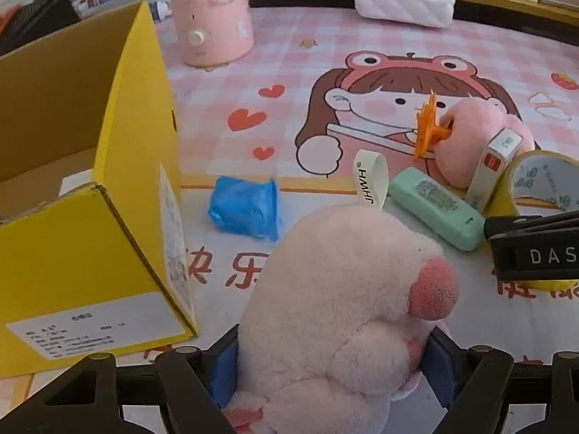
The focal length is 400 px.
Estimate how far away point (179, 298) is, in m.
0.180
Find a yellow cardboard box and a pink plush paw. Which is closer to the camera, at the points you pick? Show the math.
Yellow cardboard box: pixel (79, 272), depth ≈ 13.1 cm
Pink plush paw: pixel (434, 293), depth ≈ 10.9 cm
Depths: 10.9 < 13.1
Closer to the camera: pink plush paw
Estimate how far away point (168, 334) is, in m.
0.186
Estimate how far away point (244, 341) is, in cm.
11.9
